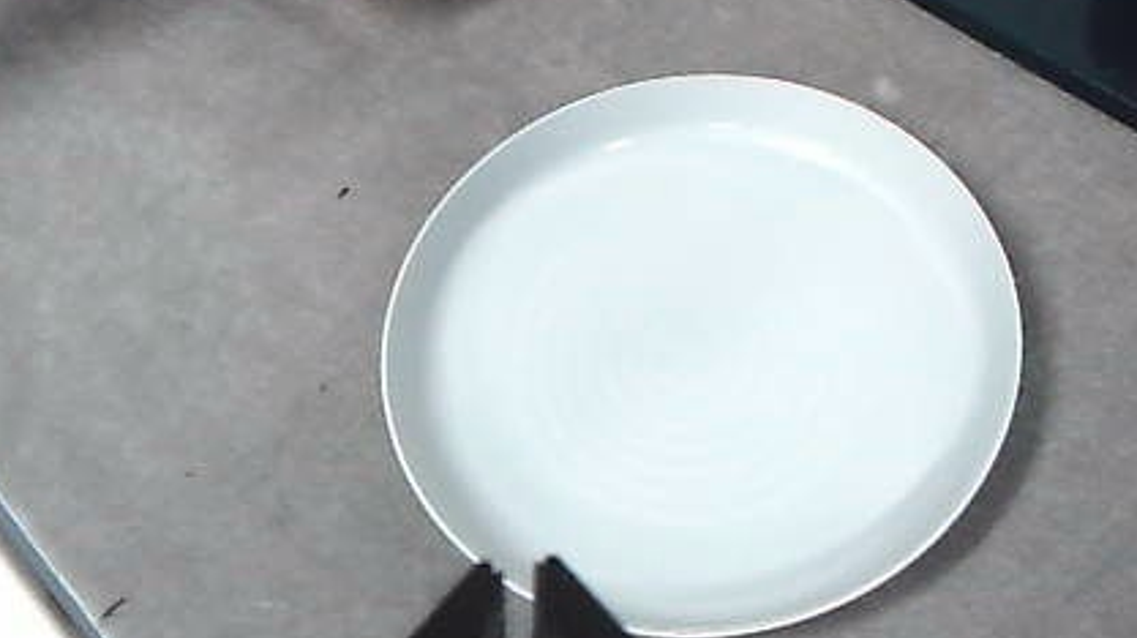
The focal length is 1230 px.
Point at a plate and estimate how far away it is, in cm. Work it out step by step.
Position in the image: (704, 333)
Endpoints: (383, 357), (1021, 357)
Size in the image = 1021 − 383 = 638 px
Real size ≈ 18.4 cm
Distance = focal length × real size ÷ size in the image = 1230 × 18.4 ÷ 638 = 35.5 cm
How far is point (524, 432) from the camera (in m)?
0.37
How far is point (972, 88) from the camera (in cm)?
40.2
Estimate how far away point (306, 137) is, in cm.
45.2
